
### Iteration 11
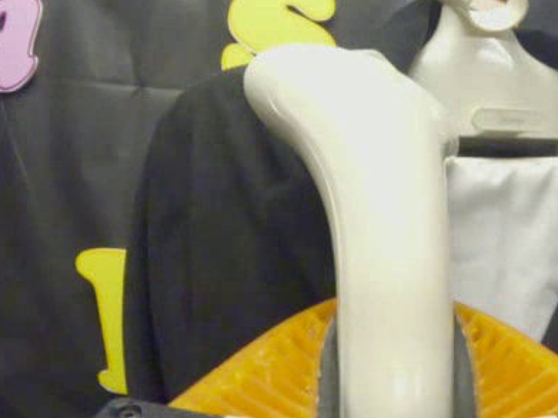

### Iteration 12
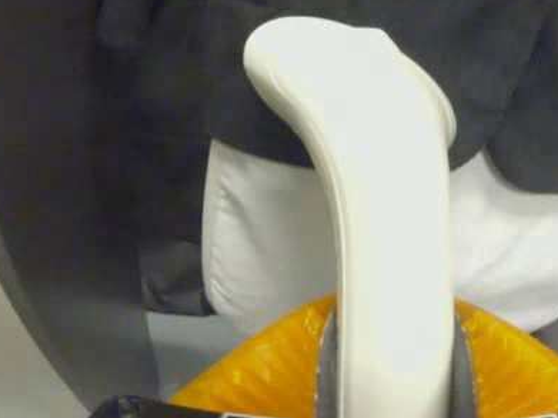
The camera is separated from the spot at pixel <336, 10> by 20.0 cm.
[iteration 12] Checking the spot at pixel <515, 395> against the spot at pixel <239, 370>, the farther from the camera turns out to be the spot at pixel <239, 370>.
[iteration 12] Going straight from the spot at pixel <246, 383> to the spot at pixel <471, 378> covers 5.2 cm.
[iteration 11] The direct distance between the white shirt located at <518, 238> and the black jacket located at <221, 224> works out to 14.4 cm.
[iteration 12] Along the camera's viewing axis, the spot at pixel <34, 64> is 20.3 cm out.
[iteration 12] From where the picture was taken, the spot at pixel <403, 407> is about 9.6 cm away.
